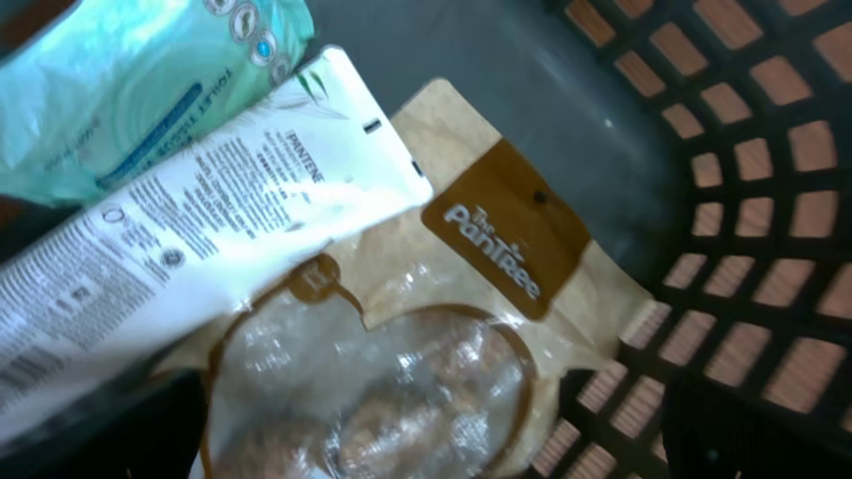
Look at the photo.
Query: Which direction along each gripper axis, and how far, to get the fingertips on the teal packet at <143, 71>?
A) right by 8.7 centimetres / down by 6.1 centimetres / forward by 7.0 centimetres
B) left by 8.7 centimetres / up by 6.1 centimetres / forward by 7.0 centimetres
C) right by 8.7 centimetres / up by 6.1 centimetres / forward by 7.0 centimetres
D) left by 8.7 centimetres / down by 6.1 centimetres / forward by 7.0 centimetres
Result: B)
